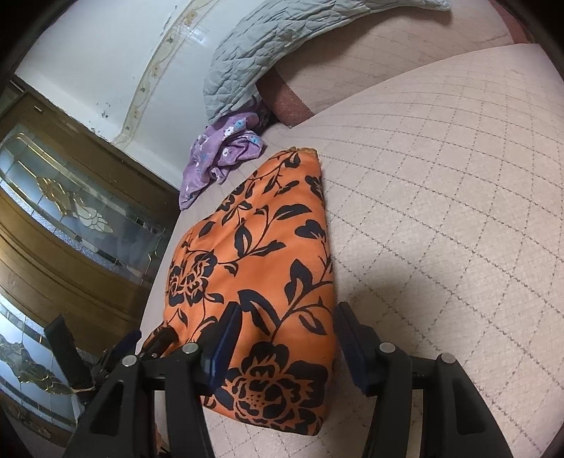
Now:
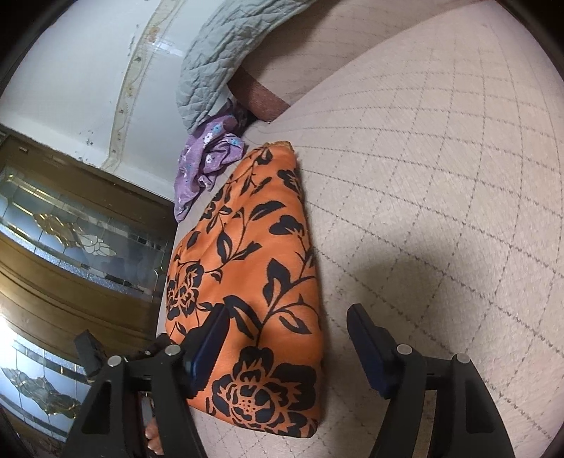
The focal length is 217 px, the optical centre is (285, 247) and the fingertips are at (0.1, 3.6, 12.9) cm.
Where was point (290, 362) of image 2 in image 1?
[305, 360]
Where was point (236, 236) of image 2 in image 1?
[257, 233]
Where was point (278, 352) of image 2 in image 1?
[294, 349]
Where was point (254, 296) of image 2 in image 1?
[274, 293]
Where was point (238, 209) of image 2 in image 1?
[261, 207]
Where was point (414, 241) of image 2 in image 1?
[428, 261]
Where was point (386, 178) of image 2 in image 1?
[408, 201]
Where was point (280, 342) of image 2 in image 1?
[297, 340]
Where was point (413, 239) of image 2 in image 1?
[428, 260]
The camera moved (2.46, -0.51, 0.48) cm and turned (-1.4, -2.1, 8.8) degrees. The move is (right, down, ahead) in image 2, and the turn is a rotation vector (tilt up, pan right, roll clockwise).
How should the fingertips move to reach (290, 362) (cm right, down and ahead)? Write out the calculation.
Same point in image 1: (305, 360)
Lens distortion: too large to triangulate
Depth by eye ≈ 11.8 cm
Right of the camera ≈ 0.3 cm
Down from the camera ≈ 7.0 cm
Offset = (right, down, depth) − fingertips = (0.3, 7.0, 11.8) − (0.1, 3.6, 12.9) = (0.2, 3.4, -1.1) cm
If I closed now, would that point be between the fingertips? no
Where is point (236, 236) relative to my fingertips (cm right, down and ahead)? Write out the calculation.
Same point in image 1: (257, 233)
Lens distortion: small
Without the rotation = (257, 233) rotated by (1.4, 2.1, -8.8) degrees = (263, 232)
Disparity in x = 263 − 236 = 27 px
Pixels from centre = 263 − 285 = -22 px
Depth = (focal length × move right − pixels from centre × move ahead) ÷ disparity = (217 × 2.46 − (-22) × 0.48) ÷ 27 = (533.82 − (-10.56)) ÷ 27 = 544.38 ÷ 27 = 20.2 cm
Right of the camera = (x − centre x) × depth ÷ focal length = (236 − 285) × 20.2 ÷ 217 = -4.6 cm
Down from the camera = (y − centre y) × depth ÷ focal length = (236 − 247) × 20.2 ÷ 217 = -1.0 cm
Offset = (right, down, depth) − fingertips = (-4.6, -1.0, 20.2) − (0.1, 3.6, 12.9) = (-4.7, -4.6, 7.3) cm
If I closed now, would that point be between the fingertips? no
